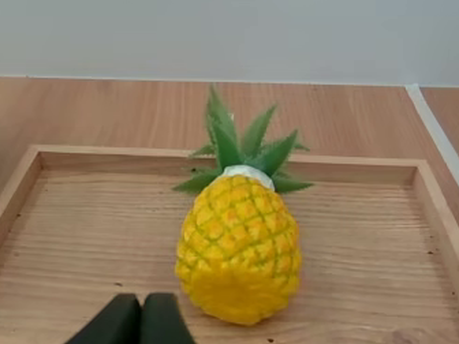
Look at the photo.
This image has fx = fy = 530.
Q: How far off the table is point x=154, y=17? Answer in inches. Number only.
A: 2.3
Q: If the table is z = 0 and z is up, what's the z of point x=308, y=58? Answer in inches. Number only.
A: 0.9
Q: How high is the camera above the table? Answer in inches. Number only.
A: 8.6
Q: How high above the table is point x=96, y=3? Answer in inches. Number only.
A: 2.7
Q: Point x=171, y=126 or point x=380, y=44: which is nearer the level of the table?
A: point x=171, y=126
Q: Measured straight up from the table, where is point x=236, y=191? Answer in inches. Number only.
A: 2.6
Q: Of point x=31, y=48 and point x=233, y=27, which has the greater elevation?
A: point x=233, y=27
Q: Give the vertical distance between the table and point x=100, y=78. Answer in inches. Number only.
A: 0.0
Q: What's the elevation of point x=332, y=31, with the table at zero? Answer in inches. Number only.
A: 1.9
